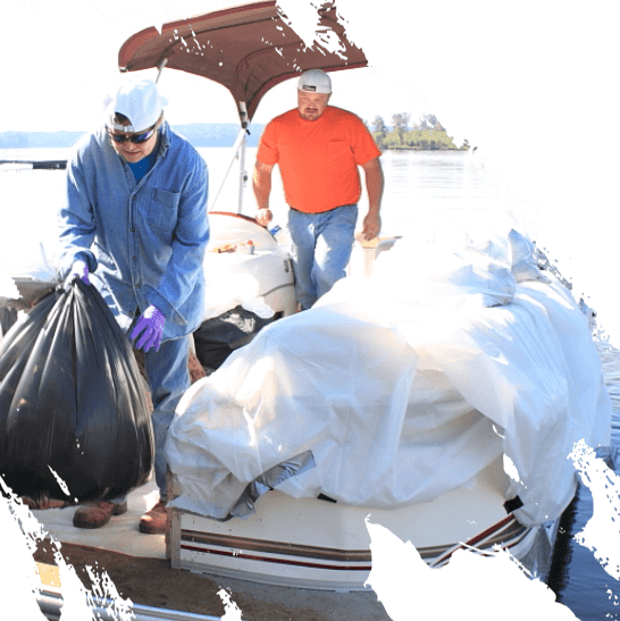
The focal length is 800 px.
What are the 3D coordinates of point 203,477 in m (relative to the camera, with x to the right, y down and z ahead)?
(-0.38, 0.59, 2.81)

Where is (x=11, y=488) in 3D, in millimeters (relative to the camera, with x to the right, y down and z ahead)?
(-934, 559, 2489)

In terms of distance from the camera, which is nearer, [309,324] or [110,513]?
[309,324]

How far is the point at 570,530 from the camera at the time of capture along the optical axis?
4860 millimetres

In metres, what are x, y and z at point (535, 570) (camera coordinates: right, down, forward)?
(1.05, 1.22, 3.67)

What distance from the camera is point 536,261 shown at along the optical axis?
15.4 ft

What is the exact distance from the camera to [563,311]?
13.2 ft

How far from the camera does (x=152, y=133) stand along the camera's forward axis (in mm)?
3117

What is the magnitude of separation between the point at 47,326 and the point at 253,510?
0.95 metres

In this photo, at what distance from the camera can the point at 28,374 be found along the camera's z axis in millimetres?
2535

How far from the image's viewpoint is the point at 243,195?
657cm

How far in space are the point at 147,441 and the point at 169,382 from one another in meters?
0.75

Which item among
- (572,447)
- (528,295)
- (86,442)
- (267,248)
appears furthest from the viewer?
(267,248)

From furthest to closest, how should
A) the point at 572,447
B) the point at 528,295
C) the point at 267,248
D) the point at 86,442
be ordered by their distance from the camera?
1. the point at 267,248
2. the point at 528,295
3. the point at 572,447
4. the point at 86,442

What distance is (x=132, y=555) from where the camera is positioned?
3.02 meters

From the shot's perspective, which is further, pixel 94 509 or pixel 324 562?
pixel 94 509

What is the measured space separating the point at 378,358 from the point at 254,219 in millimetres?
2976

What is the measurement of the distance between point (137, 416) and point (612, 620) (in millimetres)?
2697

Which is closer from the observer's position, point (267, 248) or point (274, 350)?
point (274, 350)

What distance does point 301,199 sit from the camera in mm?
5133

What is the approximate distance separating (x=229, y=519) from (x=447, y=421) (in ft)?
2.84

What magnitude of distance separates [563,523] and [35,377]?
358 cm

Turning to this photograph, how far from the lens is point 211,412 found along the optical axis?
2808mm
